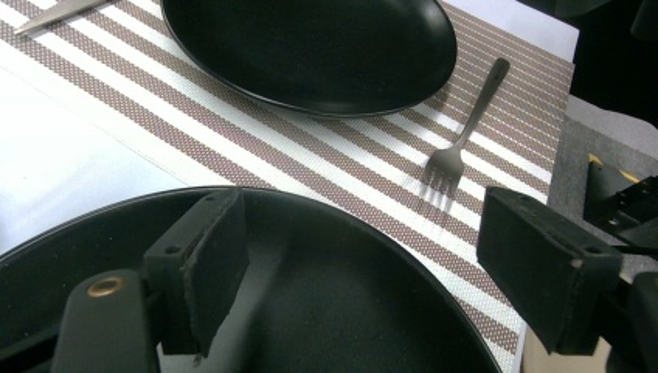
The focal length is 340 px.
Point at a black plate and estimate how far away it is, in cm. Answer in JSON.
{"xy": [337, 58], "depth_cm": 24.7}
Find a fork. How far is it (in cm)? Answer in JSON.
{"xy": [444, 167], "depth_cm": 22.2}
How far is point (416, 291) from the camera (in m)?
0.141
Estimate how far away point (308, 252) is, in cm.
14.6
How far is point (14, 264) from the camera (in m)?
0.115
